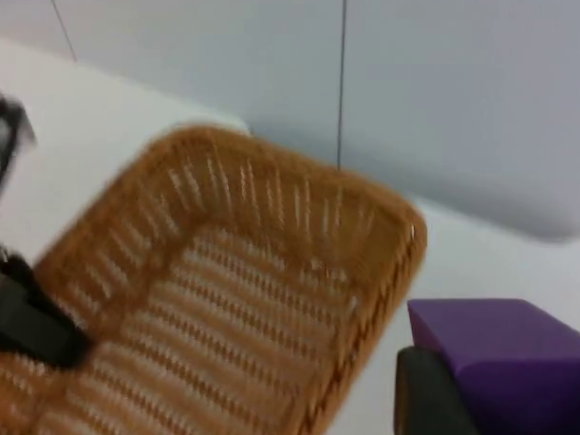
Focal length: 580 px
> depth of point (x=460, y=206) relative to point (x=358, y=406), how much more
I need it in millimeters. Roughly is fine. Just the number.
182
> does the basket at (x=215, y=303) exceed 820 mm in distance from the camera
no
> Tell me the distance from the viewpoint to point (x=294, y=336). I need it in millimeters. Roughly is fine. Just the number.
530
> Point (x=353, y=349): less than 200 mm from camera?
no
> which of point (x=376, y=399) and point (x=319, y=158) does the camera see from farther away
point (x=319, y=158)
